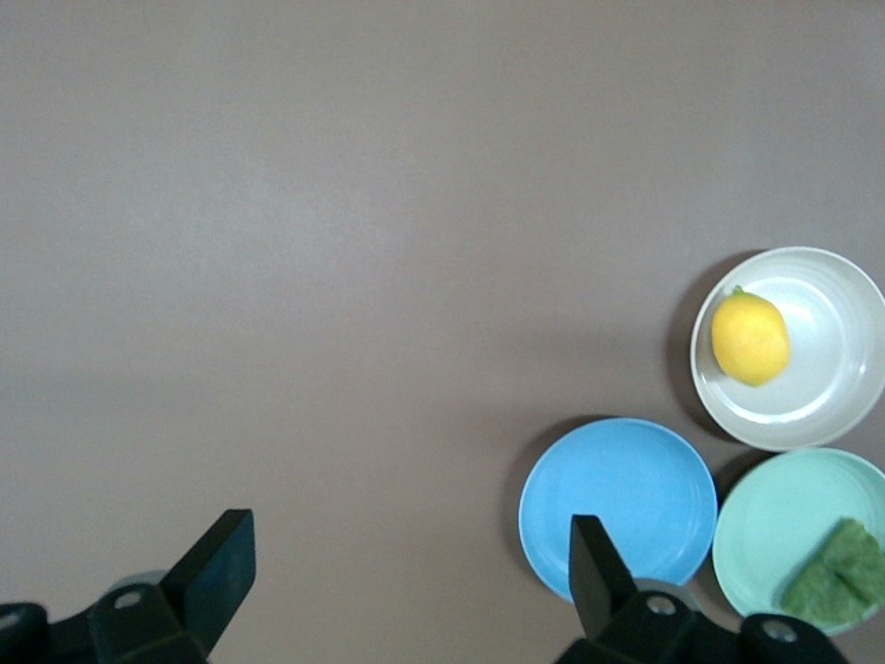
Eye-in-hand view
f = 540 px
[request] Any idea how wide the lemon is?
(1) 7.2 centimetres (2) 4.7 centimetres
[reply] (1) 7.2 centimetres
[request] Depth estimate for the lemon, please.
(1) 26.4 centimetres (2) 47.4 centimetres (3) 14.7 centimetres (4) 8.2 centimetres
[reply] (2) 47.4 centimetres
[request] What is the distance between the camera and the lettuce?
(1) 54.4 centimetres (2) 110.3 centimetres (3) 223.4 centimetres (4) 452.5 centimetres
[reply] (1) 54.4 centimetres
[request] Let me know the depth of the beige plate near (830,401).
(1) 111.2 centimetres (2) 53.1 centimetres
[reply] (2) 53.1 centimetres
